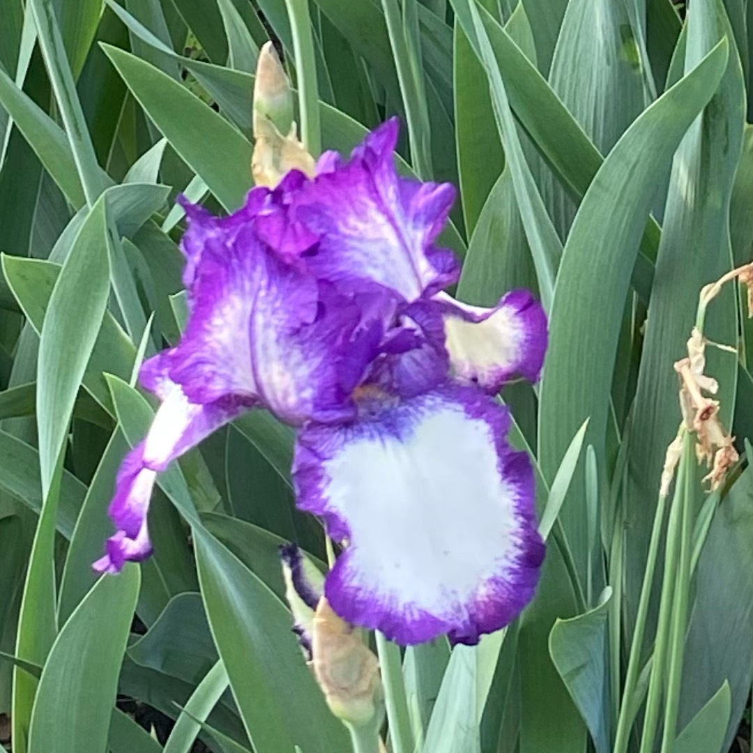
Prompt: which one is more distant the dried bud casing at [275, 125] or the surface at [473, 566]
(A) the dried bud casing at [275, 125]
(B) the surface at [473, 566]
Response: (A)

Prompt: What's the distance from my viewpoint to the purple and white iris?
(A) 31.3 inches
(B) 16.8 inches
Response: (B)

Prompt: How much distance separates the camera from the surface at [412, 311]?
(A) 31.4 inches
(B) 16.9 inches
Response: (B)

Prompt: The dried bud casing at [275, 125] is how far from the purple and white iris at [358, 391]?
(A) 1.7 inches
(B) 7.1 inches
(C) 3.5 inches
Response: (C)

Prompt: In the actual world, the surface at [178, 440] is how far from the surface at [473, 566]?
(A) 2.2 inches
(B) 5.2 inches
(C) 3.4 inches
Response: (C)

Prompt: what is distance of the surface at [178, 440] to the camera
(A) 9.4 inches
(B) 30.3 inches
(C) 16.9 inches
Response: (C)

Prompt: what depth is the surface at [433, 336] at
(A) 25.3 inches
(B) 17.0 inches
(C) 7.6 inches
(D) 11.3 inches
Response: (B)

